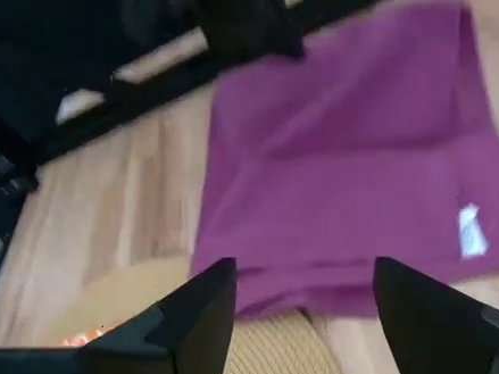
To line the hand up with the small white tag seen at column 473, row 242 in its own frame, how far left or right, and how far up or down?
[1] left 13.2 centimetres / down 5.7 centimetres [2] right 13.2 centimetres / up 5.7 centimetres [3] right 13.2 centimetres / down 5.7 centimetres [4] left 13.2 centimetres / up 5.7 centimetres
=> 3
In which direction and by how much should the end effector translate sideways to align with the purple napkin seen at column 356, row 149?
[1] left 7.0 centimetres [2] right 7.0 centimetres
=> 2
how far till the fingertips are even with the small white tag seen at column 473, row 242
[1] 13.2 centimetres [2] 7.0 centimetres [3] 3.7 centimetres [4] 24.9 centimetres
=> 1
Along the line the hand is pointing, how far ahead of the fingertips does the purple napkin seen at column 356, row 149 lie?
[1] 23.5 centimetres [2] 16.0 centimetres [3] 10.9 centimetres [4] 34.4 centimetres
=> 1
